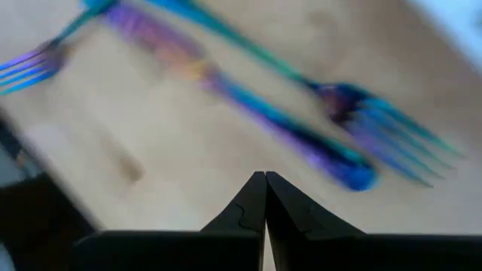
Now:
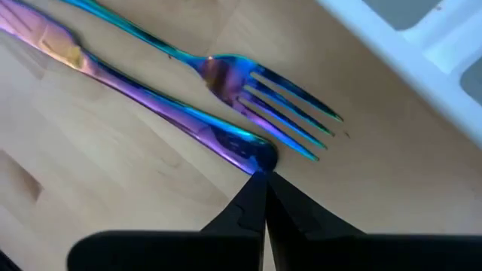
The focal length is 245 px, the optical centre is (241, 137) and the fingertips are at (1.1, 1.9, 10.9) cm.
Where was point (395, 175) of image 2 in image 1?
out of view
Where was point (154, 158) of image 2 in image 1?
[262, 167]
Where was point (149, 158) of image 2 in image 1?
[258, 166]
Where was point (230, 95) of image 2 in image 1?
[343, 119]
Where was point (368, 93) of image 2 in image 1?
out of view
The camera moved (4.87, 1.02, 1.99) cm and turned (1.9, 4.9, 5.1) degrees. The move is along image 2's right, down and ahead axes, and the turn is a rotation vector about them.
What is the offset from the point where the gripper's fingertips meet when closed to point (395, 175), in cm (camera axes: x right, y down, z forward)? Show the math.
Same point in image 1: out of view, so can't triangulate
Depth by eye ≈ 10.7 cm
Right of the camera = (x - centre x) · depth / focal length = (395 - 241) · 10.7 / 245 = 6.7 cm
Down from the camera = (y - centre y) · depth / focal length = (175 - 137) · 10.7 / 245 = 1.7 cm
From the fingertips = (right, down, depth) - fingertips = (6.7, 1.7, 10.7) - (1.1, 1.9, 10.9) = (5.6, -0.2, -0.2) cm
Would closing now pinch that exact spot? no
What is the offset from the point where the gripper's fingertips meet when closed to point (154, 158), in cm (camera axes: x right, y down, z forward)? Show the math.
Same point in image 1: (262, 167)
Lens distortion: small
Without the rotation = (262, 167) rotated by (-1.9, -4.9, -5.1) degrees = (244, 174)
Shift in x = 244 - 154 = 90 px
Pixels from centre = 244 - 241 = 3 px
Depth = (focal length · move right - pixels from centre · move ahead) / shift = (245 · 4.87 - 3 · 1.99) / 90 = (1193.15 - 5.97) / 90 = 1187.18 / 90 = 13.2 cm
Right of the camera = (x - centre x) · depth / focal length = (154 - 241) · 13.2 / 245 = -4.7 cm
Down from the camera = (y - centre y) · depth / focal length = (158 - 137) · 13.2 / 245 = 1.1 cm
From the fingertips = (right, down, depth) - fingertips = (-4.7, 1.1, 13.2) - (1.1, 1.9, 10.9) = (-5.8, -0.8, 2.3) cm
Would closing now pinch that exact spot? no
